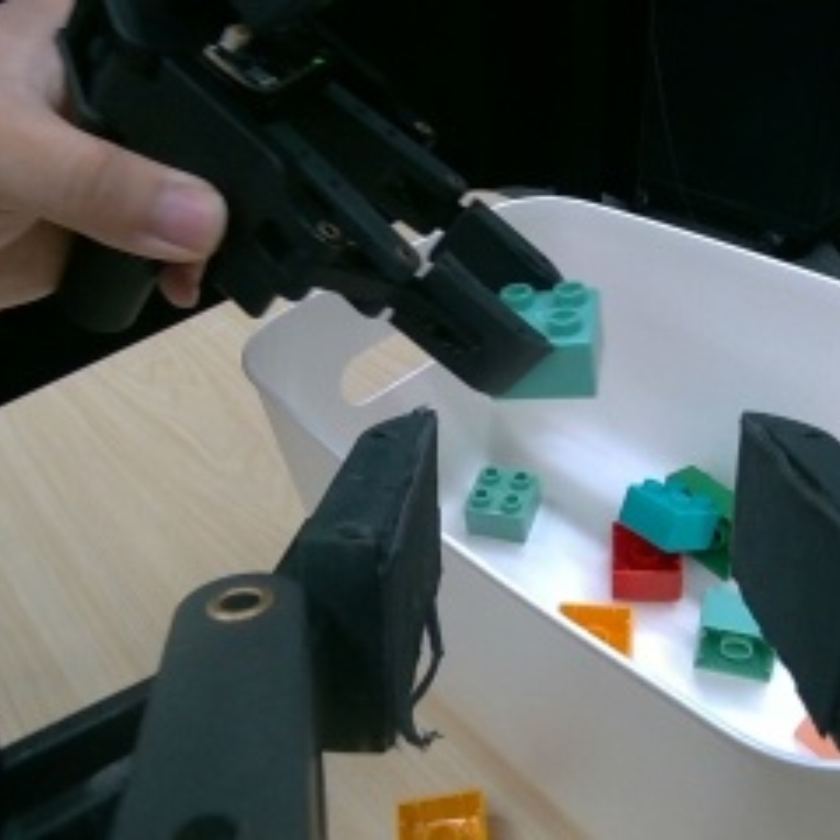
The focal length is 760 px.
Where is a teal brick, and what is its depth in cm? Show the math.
Location: (502, 505)
Edge pixels: (497, 537), (509, 469)
Size in pixels = √((509 − 497)² + (537 − 469)²) = 69 px
Actual size ≈ 3.6 cm
Distance from the camera = focal length × actual size ÷ size in pixels = 760 × 3.6 ÷ 69 = 39.7 cm
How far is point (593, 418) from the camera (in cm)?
42.1
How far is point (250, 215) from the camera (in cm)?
17.1
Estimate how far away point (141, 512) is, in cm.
42.9
